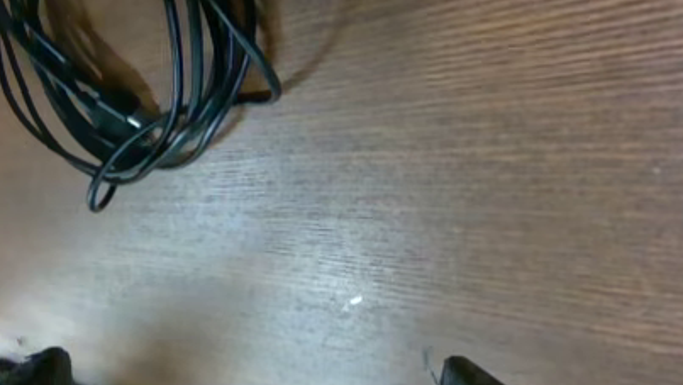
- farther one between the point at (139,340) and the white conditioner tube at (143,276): No white conditioner tube in this image.
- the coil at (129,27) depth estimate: 213 millimeters.
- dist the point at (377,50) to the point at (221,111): 62 millimeters.
